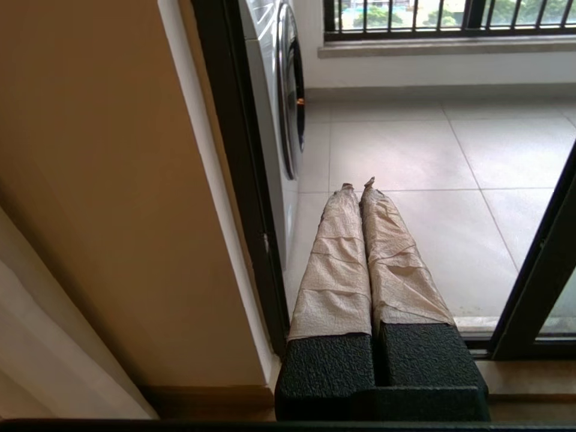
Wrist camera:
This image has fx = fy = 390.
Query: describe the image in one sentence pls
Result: A gripper with tape-wrapped fingers points through a dark-framed doorway at a tiled balcony with a front-loading washer on the left and a railed window at the back.
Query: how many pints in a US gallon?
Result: 8 pints
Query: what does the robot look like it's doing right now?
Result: It seems to be moving through or waiting at a balcony doorway with its gripper empty.
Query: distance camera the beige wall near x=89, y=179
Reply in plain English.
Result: The beige wall near x=89, y=179 lies at roughly 58.1 centimetres from the camera.
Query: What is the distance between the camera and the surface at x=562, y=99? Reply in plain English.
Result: In this image, the depth of the surface at x=562, y=99 is roughly 198.1 centimetres.
